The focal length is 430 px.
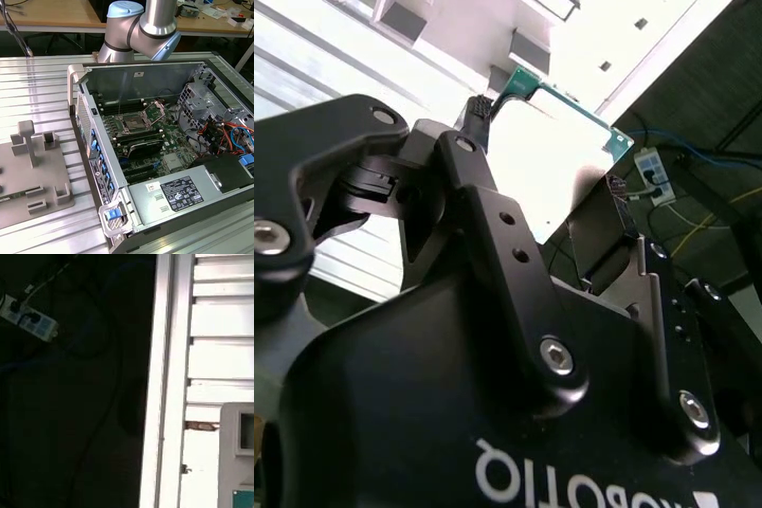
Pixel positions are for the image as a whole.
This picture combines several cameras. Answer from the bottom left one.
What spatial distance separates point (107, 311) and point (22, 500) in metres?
0.634

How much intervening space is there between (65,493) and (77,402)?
0.886 ft

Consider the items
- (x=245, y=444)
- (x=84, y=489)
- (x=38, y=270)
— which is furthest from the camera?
(x=38, y=270)

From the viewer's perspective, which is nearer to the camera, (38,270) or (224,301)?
(224,301)

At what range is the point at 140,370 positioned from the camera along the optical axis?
1.272m

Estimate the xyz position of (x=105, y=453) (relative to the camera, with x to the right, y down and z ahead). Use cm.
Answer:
(-6.3, 20.9, 125.1)

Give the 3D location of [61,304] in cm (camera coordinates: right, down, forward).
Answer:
(-21.0, -24.4, 139.4)

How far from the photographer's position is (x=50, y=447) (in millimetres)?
1304

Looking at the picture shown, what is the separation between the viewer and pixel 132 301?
1.326m

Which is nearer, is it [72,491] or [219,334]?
[219,334]

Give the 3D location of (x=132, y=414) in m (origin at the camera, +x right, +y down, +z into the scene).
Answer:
(0.016, 0.098, 1.250)

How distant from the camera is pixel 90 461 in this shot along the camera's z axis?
125.9 cm

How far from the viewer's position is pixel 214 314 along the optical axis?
1.346 ft

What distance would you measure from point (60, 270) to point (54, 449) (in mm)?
580

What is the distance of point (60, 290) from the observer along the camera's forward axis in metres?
1.406

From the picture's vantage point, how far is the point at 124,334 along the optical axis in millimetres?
1310

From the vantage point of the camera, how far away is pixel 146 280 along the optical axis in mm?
1328

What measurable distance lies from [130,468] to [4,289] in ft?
2.434

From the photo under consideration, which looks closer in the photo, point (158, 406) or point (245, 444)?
point (245, 444)

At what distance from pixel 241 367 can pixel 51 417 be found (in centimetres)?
99.6

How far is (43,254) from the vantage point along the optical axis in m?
1.454

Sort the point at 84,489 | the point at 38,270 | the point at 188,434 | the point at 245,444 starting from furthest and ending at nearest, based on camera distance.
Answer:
1. the point at 38,270
2. the point at 84,489
3. the point at 188,434
4. the point at 245,444

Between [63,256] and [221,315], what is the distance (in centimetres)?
111.7
